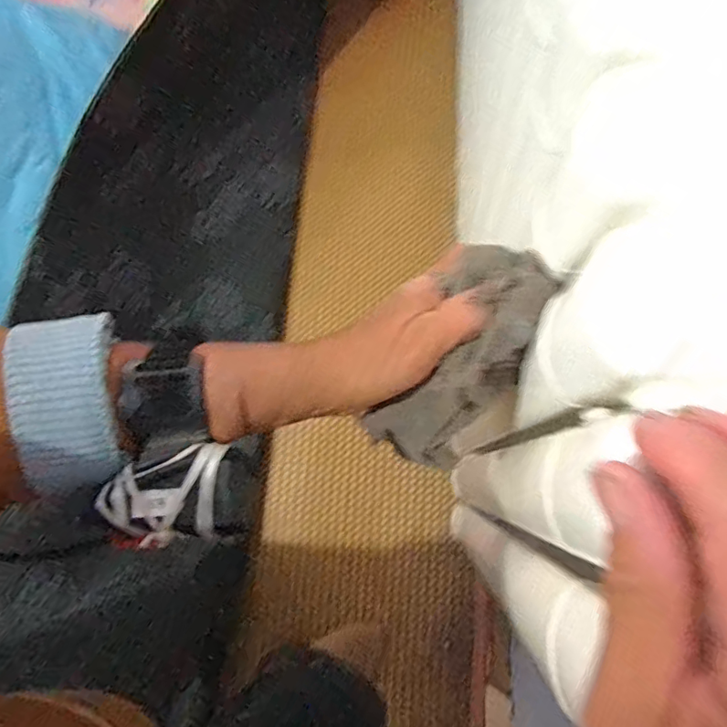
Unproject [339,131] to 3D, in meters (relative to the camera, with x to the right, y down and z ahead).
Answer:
(-0.046, -0.476, 1.059)

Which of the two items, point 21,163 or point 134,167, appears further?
point 134,167

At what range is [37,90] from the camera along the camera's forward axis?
2.571 feet

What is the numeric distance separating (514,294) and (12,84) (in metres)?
0.852

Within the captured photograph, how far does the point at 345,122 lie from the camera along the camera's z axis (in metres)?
1.070

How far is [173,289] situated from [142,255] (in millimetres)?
78

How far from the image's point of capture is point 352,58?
3.611 ft

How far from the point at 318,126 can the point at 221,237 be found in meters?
0.305

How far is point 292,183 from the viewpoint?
3.389 ft

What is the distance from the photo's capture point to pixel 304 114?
1055 mm

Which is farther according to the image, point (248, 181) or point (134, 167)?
point (248, 181)

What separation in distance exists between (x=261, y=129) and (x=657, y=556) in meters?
1.042

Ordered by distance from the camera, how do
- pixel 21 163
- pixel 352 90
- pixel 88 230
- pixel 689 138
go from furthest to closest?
pixel 352 90 → pixel 88 230 → pixel 21 163 → pixel 689 138

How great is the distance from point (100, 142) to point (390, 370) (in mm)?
788

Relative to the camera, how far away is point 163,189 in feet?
2.996

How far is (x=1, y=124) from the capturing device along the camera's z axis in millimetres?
750

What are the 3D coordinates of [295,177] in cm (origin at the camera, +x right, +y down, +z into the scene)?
(-13.1, -36.9, 103.3)

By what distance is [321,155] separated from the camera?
104.1cm

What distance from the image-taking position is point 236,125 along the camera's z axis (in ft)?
3.165

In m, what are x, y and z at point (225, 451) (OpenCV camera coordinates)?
(-0.065, 0.042, 0.256)

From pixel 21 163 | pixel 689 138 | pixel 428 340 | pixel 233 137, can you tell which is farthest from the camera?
pixel 233 137

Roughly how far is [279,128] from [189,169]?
204mm
